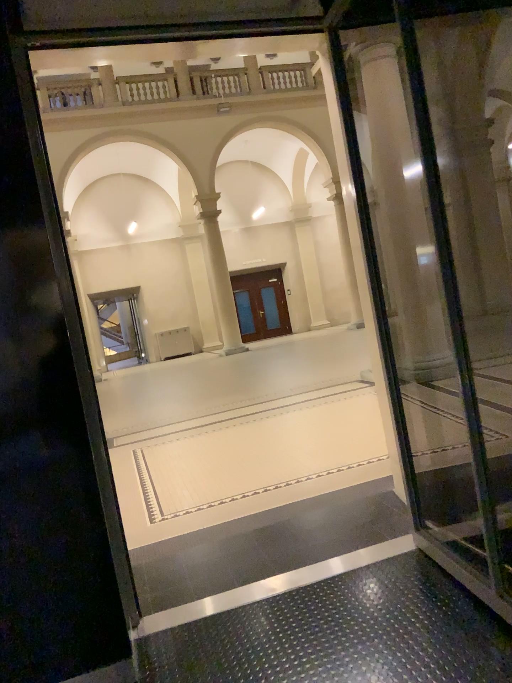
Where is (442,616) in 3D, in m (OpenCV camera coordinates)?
(0.72, 1.08, 2.17)

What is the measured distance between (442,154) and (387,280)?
846 mm

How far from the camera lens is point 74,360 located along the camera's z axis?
6.78 ft

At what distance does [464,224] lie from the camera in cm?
204

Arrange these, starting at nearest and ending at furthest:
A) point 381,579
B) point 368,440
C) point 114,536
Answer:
point 114,536, point 381,579, point 368,440

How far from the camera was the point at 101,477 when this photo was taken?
7.45ft

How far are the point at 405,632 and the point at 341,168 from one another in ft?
6.52

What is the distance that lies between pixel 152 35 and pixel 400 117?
44.1 inches

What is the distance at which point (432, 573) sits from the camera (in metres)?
2.47

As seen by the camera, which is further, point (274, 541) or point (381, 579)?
point (274, 541)

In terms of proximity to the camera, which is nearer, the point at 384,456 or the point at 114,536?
the point at 114,536

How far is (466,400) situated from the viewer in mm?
2008

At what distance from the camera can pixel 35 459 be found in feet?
6.54

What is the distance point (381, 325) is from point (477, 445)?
0.85m

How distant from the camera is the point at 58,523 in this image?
1999mm

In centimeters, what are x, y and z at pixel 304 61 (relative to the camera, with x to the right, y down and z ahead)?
(27, -149, 311)

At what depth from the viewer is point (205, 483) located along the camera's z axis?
4.31 meters

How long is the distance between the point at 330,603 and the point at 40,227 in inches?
74.2

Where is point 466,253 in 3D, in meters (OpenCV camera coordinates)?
(0.77, -0.29, 2.06)

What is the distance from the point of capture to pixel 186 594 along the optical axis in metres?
2.59

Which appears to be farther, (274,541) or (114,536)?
(274,541)

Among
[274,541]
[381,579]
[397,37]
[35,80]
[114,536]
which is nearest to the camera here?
[397,37]

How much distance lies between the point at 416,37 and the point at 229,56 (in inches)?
49.4
